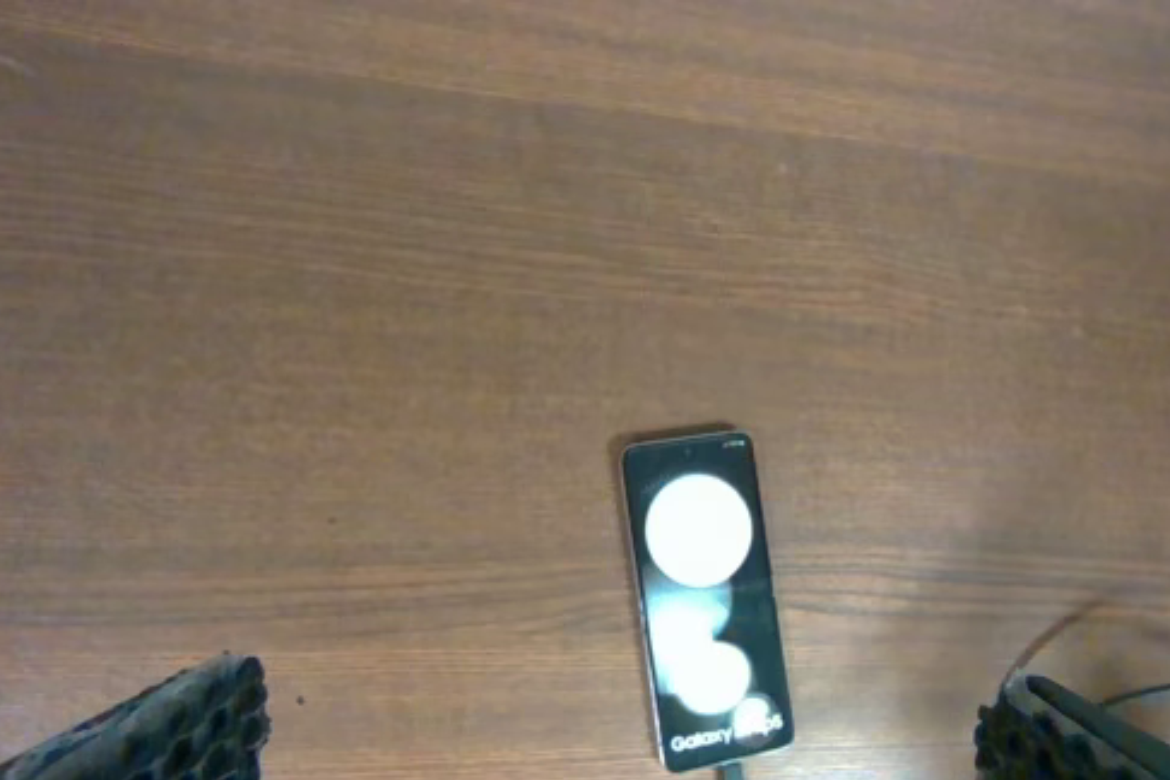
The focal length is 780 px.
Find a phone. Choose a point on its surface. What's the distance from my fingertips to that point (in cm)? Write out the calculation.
Where the fingertips would meet: at (633, 711), depth ≈ 9.5 cm
Phone: at (723, 718), depth ≈ 39.5 cm
Ahead = object depth − fingertip depth = 39.5 − 9.5 = 30.0 cm
Right of the fingertips ≈ 4.2 cm
Down from the fingertips ≈ 11.0 cm
Distance = √(ahead² + right² + down²) = √(30.0² + 4.2² + 11.0²) = 32.2 cm
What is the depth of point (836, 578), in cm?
42.2
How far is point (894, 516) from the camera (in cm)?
43.4
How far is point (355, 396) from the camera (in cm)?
37.5
